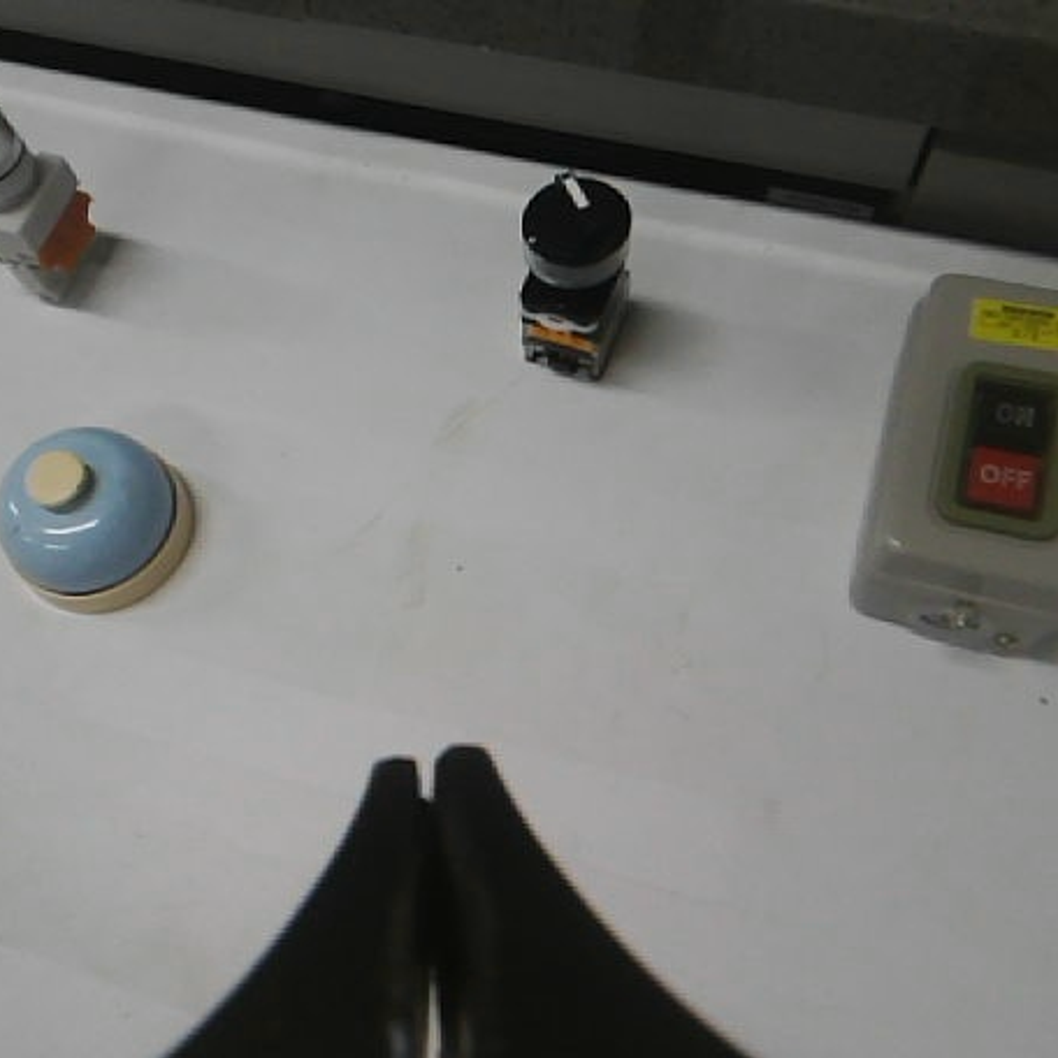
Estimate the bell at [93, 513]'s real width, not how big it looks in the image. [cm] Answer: I'd estimate 6 cm.
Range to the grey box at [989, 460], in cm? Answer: I'd estimate 32 cm.
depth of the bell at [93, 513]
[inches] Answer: Somewhere near 15 in.
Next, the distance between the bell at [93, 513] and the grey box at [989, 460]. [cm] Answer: Best guess: 27 cm.
